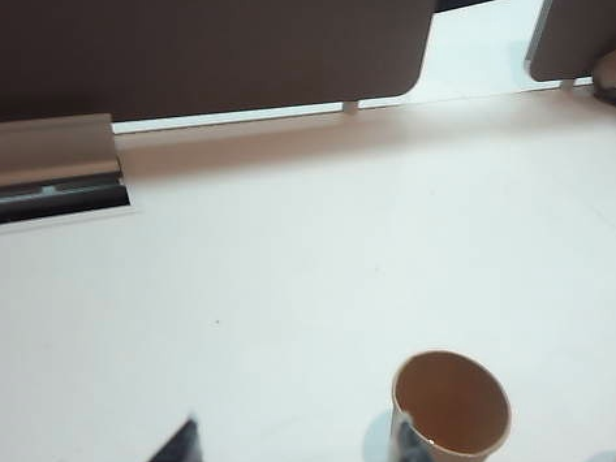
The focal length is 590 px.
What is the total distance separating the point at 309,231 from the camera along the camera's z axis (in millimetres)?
633

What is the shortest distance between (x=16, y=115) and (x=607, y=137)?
0.781 metres

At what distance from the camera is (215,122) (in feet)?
2.592

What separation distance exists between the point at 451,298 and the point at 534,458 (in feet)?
0.546

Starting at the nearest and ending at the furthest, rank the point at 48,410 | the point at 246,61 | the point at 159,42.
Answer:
the point at 48,410 < the point at 159,42 < the point at 246,61

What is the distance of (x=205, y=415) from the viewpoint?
18.12 inches

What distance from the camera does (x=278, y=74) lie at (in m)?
0.748

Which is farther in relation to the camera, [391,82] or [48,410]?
[391,82]

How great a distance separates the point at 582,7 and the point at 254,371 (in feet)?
2.390

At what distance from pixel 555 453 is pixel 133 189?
489 mm

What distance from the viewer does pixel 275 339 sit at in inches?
20.46

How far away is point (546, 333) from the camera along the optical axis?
0.541m

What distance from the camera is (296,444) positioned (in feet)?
1.462

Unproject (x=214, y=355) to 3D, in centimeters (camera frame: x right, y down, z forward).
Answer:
(-7.7, 10.3, 50.3)

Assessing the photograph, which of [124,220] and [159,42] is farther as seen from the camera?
[159,42]

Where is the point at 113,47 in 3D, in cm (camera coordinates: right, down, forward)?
(-21.0, -20.0, 65.7)

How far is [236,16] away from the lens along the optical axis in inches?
26.71

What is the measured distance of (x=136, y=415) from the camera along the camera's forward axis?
1.502 feet

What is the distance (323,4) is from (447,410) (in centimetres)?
49.8

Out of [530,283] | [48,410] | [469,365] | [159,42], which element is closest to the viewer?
[469,365]

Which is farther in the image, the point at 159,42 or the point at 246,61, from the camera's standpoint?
the point at 246,61

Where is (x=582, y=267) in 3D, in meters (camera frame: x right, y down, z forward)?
(0.295, 0.039, 0.617)

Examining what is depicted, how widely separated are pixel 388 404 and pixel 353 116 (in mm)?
468
